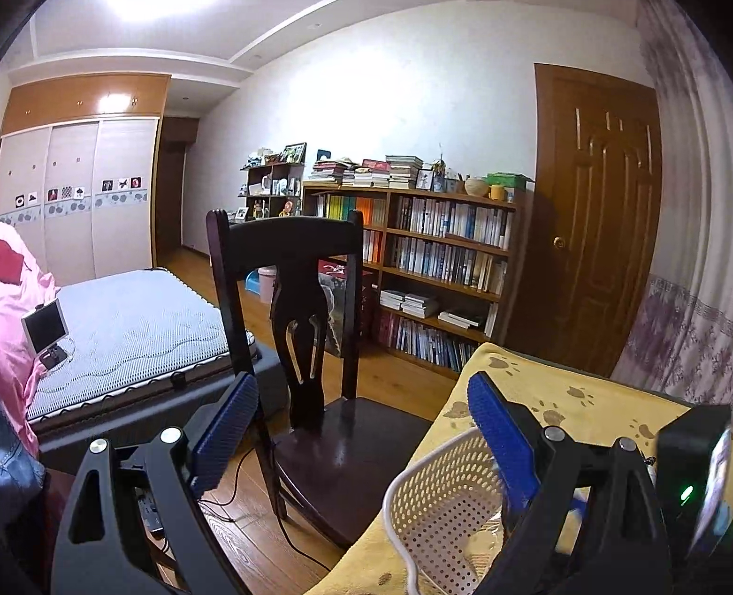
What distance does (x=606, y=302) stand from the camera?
4.209 feet

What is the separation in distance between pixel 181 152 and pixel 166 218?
1.371 m

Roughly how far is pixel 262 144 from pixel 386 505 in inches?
141.15

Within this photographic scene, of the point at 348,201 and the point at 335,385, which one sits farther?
the point at 348,201

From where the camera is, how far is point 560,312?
1479 mm

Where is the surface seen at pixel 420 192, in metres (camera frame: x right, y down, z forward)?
(0.329, -0.637, 1.649)

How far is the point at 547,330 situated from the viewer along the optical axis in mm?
1548

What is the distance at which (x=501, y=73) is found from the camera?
52.03 inches

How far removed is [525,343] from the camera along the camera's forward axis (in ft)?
5.415

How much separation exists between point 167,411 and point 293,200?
211.6 cm

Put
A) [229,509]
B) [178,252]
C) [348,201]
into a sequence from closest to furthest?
[229,509] → [348,201] → [178,252]

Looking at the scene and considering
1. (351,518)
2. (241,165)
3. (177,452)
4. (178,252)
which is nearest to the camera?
(177,452)

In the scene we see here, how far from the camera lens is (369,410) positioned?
2.625 feet

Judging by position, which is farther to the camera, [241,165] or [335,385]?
[241,165]

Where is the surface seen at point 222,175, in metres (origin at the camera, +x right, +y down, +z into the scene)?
(-2.090, -1.777, 3.564)

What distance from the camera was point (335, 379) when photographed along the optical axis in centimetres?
167.3

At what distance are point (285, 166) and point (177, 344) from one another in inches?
85.58

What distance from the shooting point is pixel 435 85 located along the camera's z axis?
161.6 cm

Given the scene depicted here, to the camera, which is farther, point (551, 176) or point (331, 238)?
point (551, 176)

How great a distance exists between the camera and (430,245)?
1.755 metres

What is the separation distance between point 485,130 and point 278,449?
6.442 ft

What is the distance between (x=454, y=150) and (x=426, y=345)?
4.311ft

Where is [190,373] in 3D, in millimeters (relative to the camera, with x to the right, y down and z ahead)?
(-674, 295, 937)
